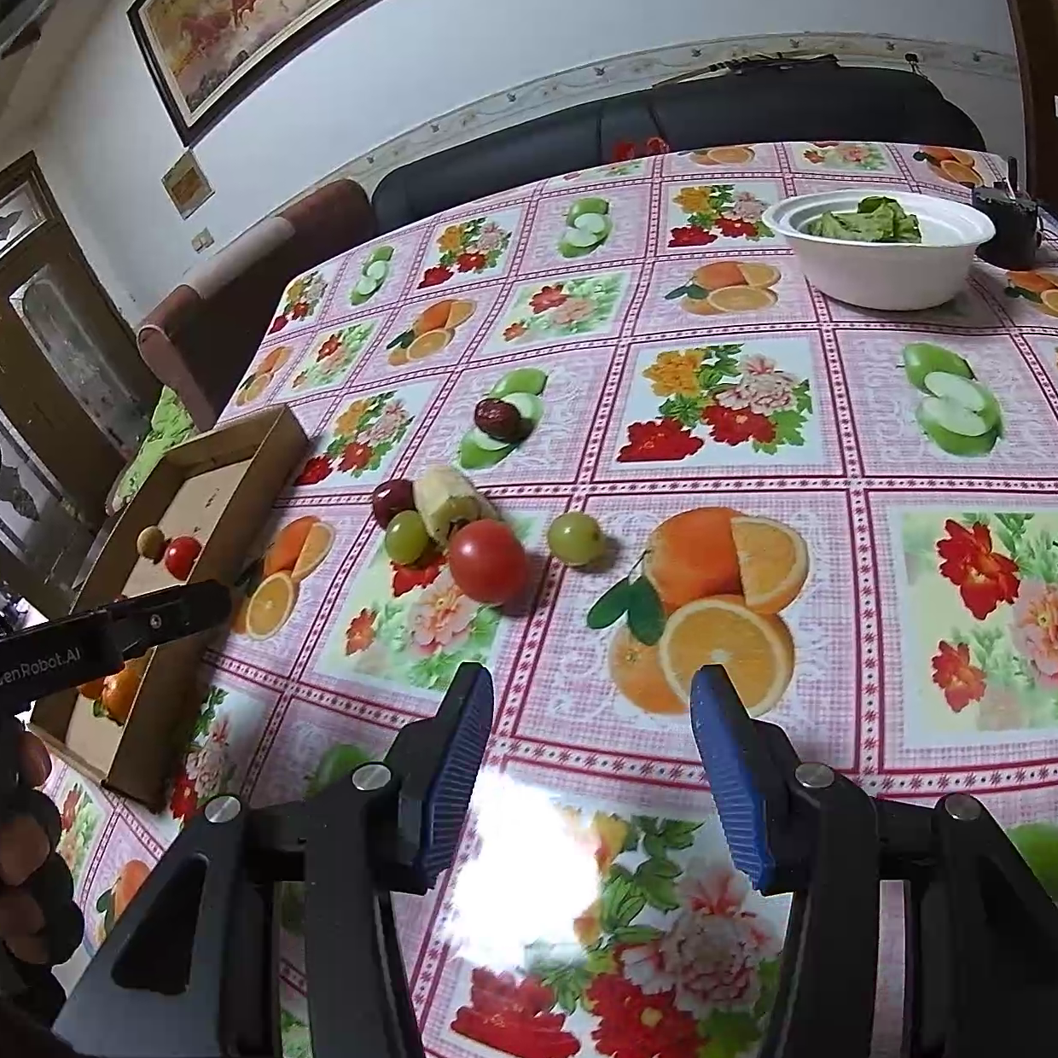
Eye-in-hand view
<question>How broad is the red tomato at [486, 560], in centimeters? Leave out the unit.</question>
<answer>3.0</answer>
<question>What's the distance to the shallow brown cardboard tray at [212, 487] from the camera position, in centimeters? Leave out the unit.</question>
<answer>37.6</answer>
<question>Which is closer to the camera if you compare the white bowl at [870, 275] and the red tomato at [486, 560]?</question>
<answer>red tomato</answer>
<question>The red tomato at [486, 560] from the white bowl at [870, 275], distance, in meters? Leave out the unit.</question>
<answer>0.252</answer>
